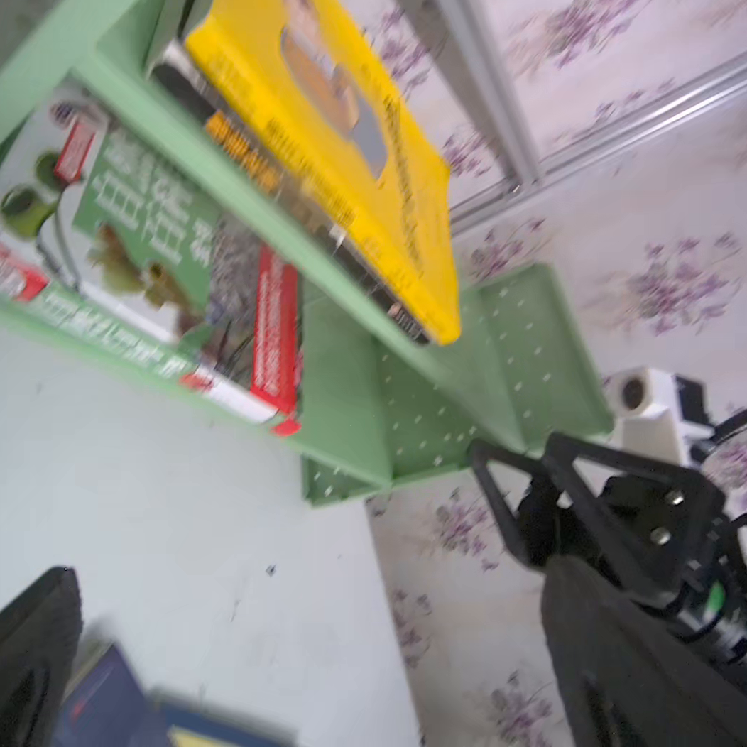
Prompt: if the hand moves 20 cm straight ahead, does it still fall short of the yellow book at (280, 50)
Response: no

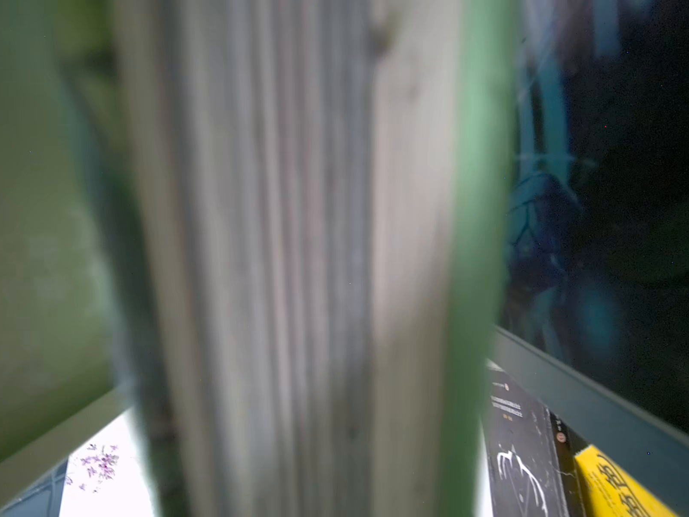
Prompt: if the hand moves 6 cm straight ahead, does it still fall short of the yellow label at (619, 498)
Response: no

